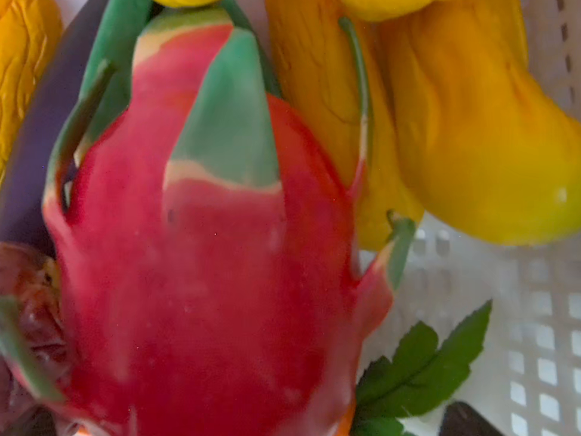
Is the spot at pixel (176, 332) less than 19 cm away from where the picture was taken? yes
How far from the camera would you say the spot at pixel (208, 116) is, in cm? It's about 9 cm away.
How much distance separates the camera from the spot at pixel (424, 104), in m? Depth: 0.13 m.
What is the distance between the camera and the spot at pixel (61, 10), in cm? Somewhere near 21 cm.
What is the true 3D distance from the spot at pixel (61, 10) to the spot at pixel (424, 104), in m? Roughly 0.20 m.
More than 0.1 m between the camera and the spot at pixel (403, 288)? yes
